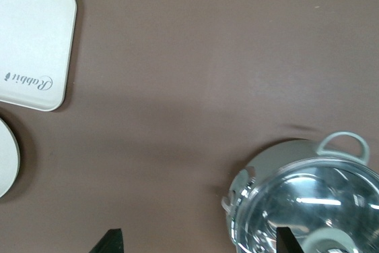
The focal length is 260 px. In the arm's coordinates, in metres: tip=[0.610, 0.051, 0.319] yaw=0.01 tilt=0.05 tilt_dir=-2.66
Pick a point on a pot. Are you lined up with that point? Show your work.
Pot: pixel (320, 221)
Where the gripper would land: (217, 145)
Error right in the picture: about 0.173 m
Error up in the picture: about -0.121 m
Picture right, in the arm's axes = (cos(yaw), sin(yaw)) = (cos(0.01), sin(0.01)) = (1.000, 0.010)
Picture up, in the arm's axes = (-sin(yaw), cos(yaw)) = (-0.010, 1.000)
Move = error right * picture right + error up * picture up = 0.173 * (1.000, 0.010) + (-0.121) * (-0.010, 1.000) = (0.174, -0.119) m
Target = tip + move = (0.610, 0.051) + (0.174, -0.119) = (0.784, -0.068) m
Length of the move = sqrt(0.174^2 + (-0.119)^2) = 0.211 m
Lined up (within 0.02 m)? 0.211 >= 0.02, so no
